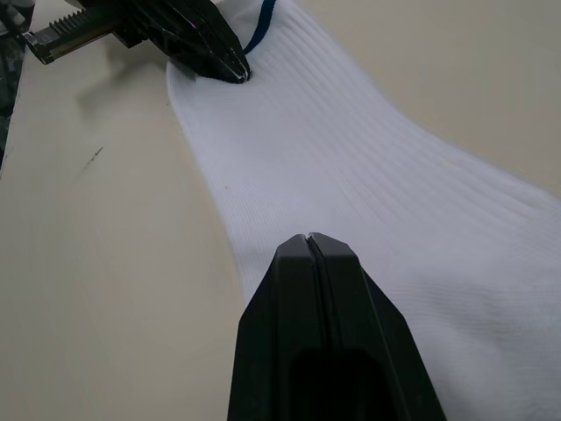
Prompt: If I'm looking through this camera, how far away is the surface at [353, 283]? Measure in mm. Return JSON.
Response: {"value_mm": 68}

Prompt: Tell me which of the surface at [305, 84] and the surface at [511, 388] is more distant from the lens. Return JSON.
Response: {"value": "surface at [305, 84]"}

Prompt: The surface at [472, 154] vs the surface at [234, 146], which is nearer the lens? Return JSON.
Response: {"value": "surface at [472, 154]"}

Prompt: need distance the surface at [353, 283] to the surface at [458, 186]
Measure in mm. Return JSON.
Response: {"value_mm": 65}

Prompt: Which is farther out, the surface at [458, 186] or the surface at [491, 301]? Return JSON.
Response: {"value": "surface at [458, 186]"}

